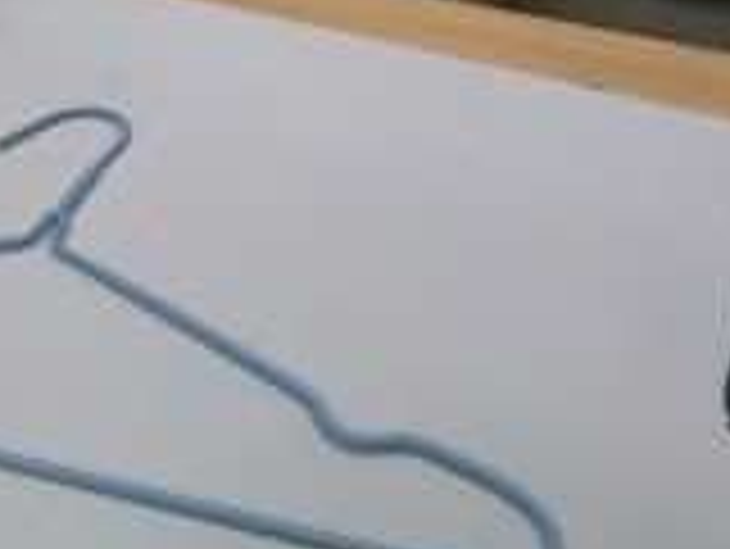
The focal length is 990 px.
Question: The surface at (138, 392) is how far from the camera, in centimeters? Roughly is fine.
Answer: The surface at (138, 392) sits about 32 centimeters away.

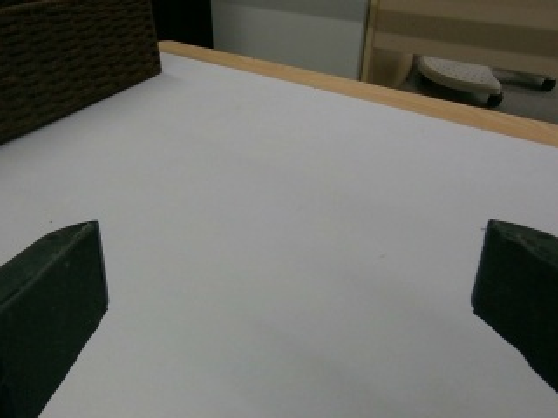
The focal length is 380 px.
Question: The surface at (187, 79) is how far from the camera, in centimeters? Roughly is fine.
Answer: The surface at (187, 79) sits about 52 centimeters away.

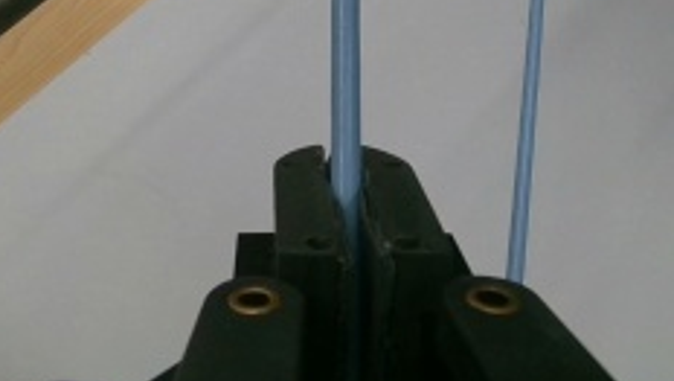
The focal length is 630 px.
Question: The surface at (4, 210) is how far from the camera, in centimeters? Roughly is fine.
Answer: The surface at (4, 210) sits about 36 centimeters away.

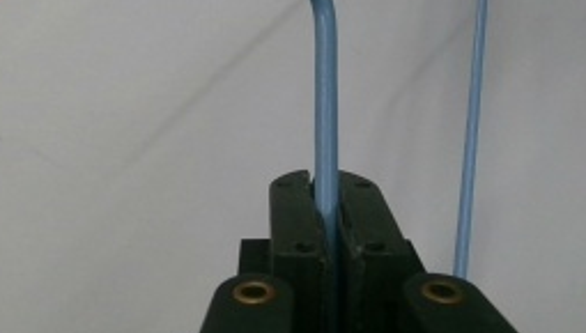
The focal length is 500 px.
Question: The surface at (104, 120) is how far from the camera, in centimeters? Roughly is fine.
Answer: The surface at (104, 120) sits about 26 centimeters away.

